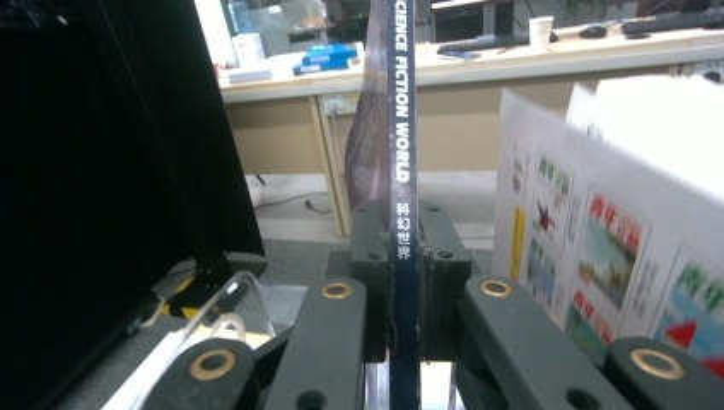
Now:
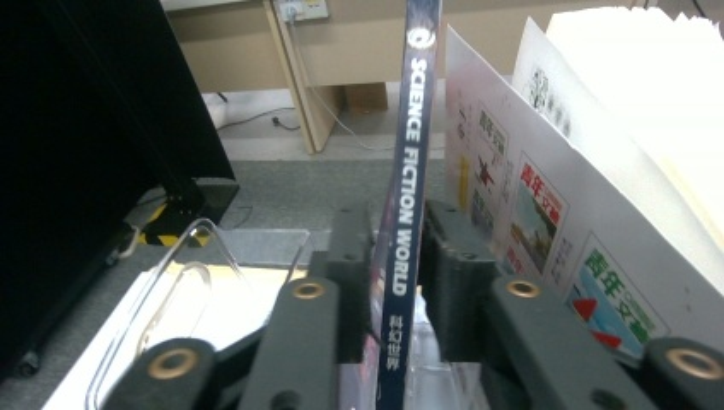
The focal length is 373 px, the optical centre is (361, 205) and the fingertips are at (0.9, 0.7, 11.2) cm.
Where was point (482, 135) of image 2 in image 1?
[541, 180]
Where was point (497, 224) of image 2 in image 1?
[561, 269]
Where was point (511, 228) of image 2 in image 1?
[578, 267]
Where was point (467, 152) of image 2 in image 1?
[522, 203]
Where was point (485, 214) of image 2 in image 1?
[545, 261]
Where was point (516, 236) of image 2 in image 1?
[586, 275]
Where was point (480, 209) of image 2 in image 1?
[539, 257]
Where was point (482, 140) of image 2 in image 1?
[541, 185]
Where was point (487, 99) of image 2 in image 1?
[547, 143]
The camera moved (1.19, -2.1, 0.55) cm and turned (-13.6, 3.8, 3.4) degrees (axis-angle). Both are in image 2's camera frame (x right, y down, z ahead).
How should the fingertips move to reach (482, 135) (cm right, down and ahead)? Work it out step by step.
Match in image 1: (541, 180)
Lens distortion: small
Without the rotation = (541, 180) rotated by (13.6, -3.8, -3.4) degrees = (515, 80)
Parallax in y = 80 - 135 = -55 px
Pixels from centre = 80 - 205 = -125 px
Depth = (focal length * move down - pixels from centre * move ahead) / parallax = (373 * (-2.1) - (-125) * 0.55) / (-55) = (-783.3 - (-68.75)) / (-55) = -714.55 / (-55) = 13.0 cm
Right of the camera = (x - centre x) * depth / focal length = (482 - 361) * 13.0 / 373 = 4.2 cm
Down from the camera = (y - centre y) * depth / focal length = (135 - 205) * 13.0 / 373 = -2.4 cm
Offset = (right, down, depth) - fingertips = (4.2, -2.4, 13.0) - (0.9, 0.7, 11.2) = (3.3, -3.1, 1.8) cm
Would the fingertips close on that exact spot? no
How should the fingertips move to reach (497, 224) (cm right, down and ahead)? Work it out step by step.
Match in image 1: (561, 269)
Lens distortion: small
Without the rotation = (561, 269) rotated by (13.6, -3.8, -3.4) degrees = (529, 168)
Parallax in y = 168 - 224 = -56 px
Pixels from centre = 168 - 205 = -37 px
Depth = (focal length * move down - pixels from centre * move ahead) / parallax = (373 * (-2.1) - (-37) * 0.55) / (-56) = (-783.3 - (-20.35)) / (-56) = -762.95 / (-56) = 13.6 cm
Right of the camera = (x - centre x) * depth / focal length = (497 - 361) * 13.6 / 373 = 5.0 cm
Down from the camera = (y - centre y) * depth / focal length = (224 - 205) * 13.6 / 373 = 0.7 cm
Offset = (right, down, depth) - fingertips = (5.0, 0.7, 13.6) - (0.9, 0.7, 11.2) = (4.1, 0.0, 2.4) cm
Would the fingertips close on that exact spot? no
